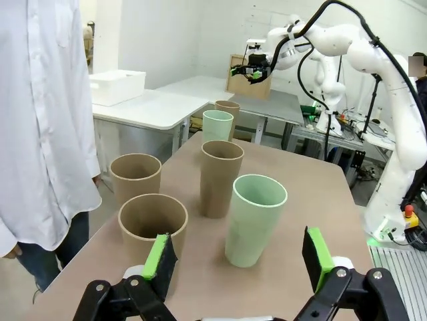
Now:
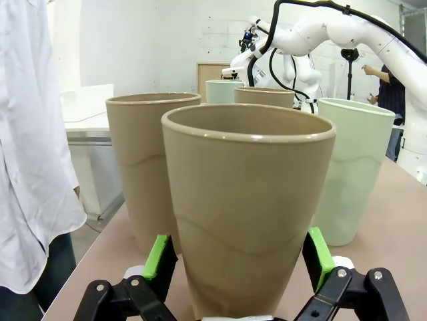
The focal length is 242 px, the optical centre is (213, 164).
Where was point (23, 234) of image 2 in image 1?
[55, 213]
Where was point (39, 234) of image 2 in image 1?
[66, 212]
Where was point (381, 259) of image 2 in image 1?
[261, 289]
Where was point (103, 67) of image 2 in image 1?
[141, 47]
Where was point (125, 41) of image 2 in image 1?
[166, 22]
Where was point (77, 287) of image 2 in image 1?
[85, 255]
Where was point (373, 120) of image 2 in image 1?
[254, 210]
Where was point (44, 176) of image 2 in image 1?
[73, 174]
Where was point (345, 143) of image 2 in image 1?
[237, 216]
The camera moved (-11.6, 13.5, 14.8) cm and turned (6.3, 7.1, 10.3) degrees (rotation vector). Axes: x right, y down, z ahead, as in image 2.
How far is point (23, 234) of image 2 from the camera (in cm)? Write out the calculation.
Match in image 1: (55, 213)
Lens distortion: too large to triangulate
Depth by eye ≈ 28.6 cm
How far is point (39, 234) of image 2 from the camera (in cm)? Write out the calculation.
Match in image 1: (66, 212)
Lens distortion: too large to triangulate
Depth by eye ≈ 33.0 cm
